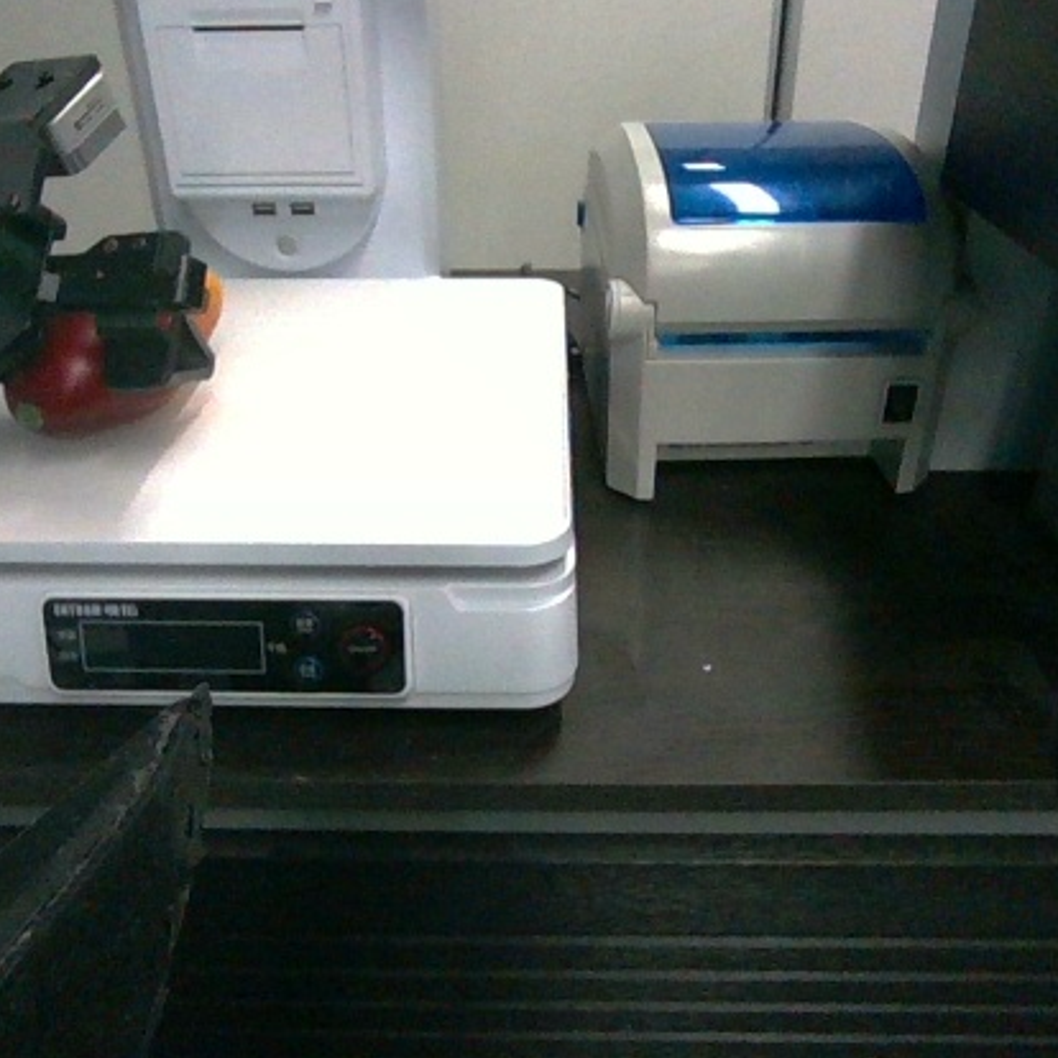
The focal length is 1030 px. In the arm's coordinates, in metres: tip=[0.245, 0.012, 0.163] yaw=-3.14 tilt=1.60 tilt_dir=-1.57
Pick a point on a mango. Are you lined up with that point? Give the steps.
Mango: at (67, 376)
Going straight down, the gripper lands: below the picture
Offset right in the picture ~ -0.186 m
Offset up in the picture ~ 0.282 m
Picture right, in the arm's axes = (cos(yaw), sin(yaw)) = (cos(-3.14), sin(-3.14)) = (-1.000, -0.002)
Picture up, in the arm's axes = (-sin(yaw), cos(yaw)) = (0.002, -1.000)
Move = offset right * picture right + offset up * picture up = -0.186 * (-1.000, -0.002) + 0.282 * (0.002, -1.000) = (0.187, -0.282) m
Target = tip + move = (0.245, 0.012) + (0.187, -0.282) = (0.432, -0.270) m
Distance to move = sqrt(0.187**2 + (-0.282)**2) = 0.338 m
Lined up (within 0.02 m)? 0.338 >= 0.02, so no
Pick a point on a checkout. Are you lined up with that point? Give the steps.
Checkout: at (711, 729)
Going straight down, the gripper lands: below the picture
Offset right in the picture ~ 0.064 m
Offset up in the picture ~ 0.238 m
Picture right, in the arm's axes = (cos(yaw), sin(yaw)) = (cos(-3.14), sin(-3.14)) = (-1.000, -0.002)
Picture up, in the arm's axes = (-sin(yaw), cos(yaw)) = (0.002, -1.000)
Move = offset right * picture right + offset up * picture up = 0.064 * (-1.000, -0.002) + 0.238 * (0.002, -1.000) = (-0.064, -0.238) m
Target = tip + move = (0.245, 0.012) + (-0.064, -0.238) = (0.181, -0.226) m
Distance to move = sqrt((-0.064)**2 + (-0.238)**2) = 0.246 m
Lined up (within 0.02 m)? 0.246 >= 0.02, so no
